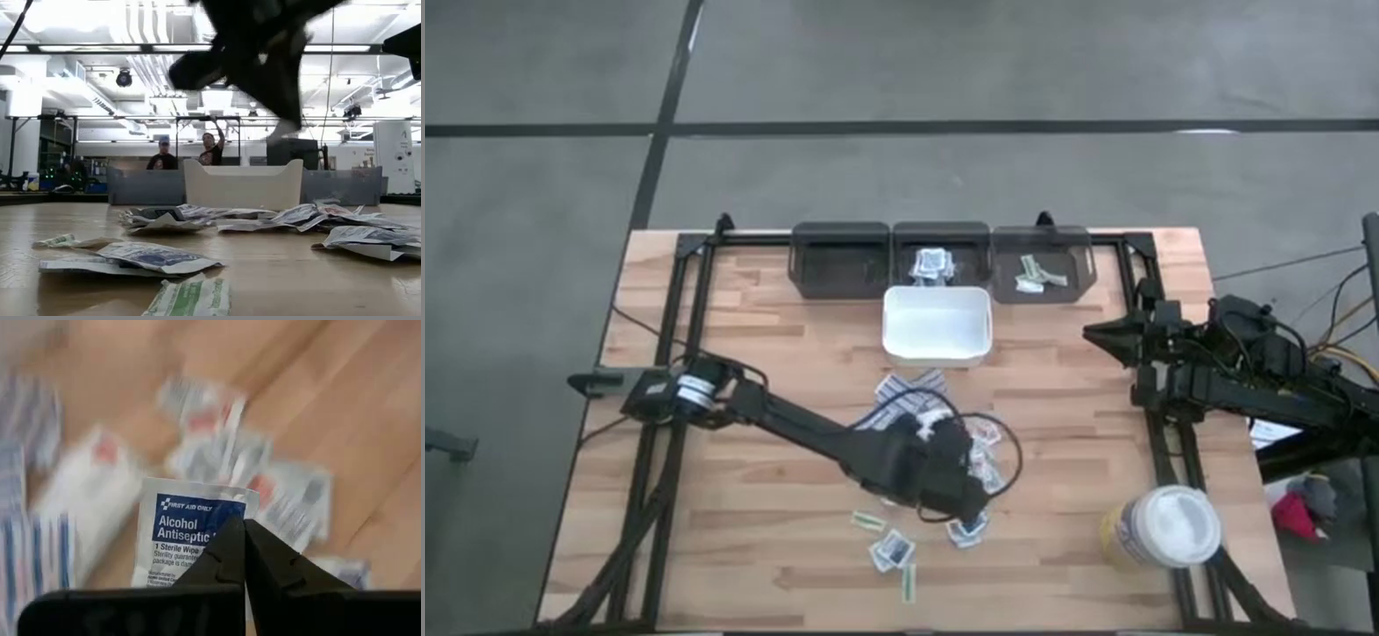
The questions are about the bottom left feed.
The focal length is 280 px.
The spot at pixel [392, 451] sits 8 inches from the camera.
The photo places the spot at pixel [49, 452] at a depth of 8 inches.
The vector from the spot at pixel [139, 494] to the spot at pixel [301, 440] has a length of 5 inches.
The spot at pixel [207, 552] sits 3 inches from the camera.
